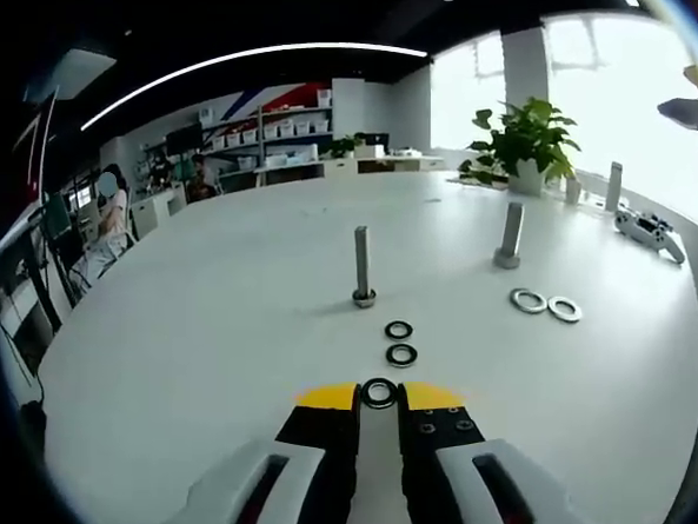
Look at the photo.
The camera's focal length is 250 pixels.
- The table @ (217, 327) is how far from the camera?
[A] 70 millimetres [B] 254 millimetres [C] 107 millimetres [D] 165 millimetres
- [D]
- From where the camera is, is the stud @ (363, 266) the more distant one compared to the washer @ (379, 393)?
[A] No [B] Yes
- [B]
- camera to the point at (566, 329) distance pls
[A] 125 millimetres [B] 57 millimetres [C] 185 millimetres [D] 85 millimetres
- [A]
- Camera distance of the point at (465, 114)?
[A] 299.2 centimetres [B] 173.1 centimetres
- [A]
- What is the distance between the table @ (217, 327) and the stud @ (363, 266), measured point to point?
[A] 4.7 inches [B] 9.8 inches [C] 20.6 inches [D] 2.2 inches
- [A]
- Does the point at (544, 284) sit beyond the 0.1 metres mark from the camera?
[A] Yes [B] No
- [A]
